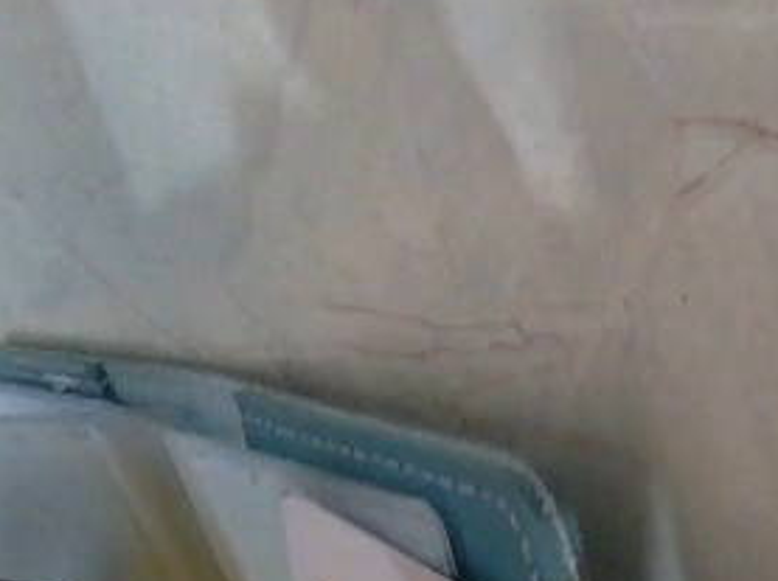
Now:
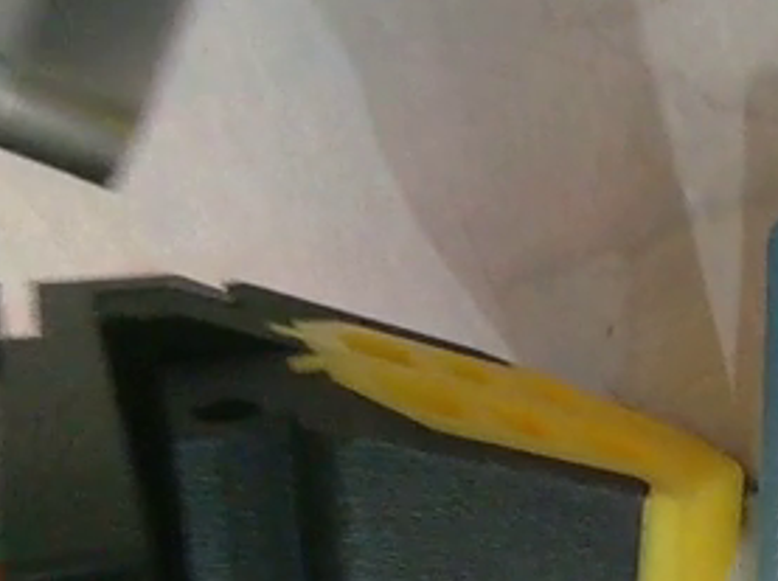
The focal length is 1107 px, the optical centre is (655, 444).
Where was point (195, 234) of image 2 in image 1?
out of view
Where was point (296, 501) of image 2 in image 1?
out of view
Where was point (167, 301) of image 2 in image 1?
out of view
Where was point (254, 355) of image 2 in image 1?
out of view
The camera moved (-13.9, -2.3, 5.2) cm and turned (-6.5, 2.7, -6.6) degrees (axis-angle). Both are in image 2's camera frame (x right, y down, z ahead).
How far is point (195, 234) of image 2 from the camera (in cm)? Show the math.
Match in image 1: out of view, so can't triangulate
Estimated depth ≈ 23.7 cm
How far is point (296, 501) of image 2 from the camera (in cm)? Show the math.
Match in image 1: out of view, so can't triangulate
Estimated depth ≈ 10.4 cm
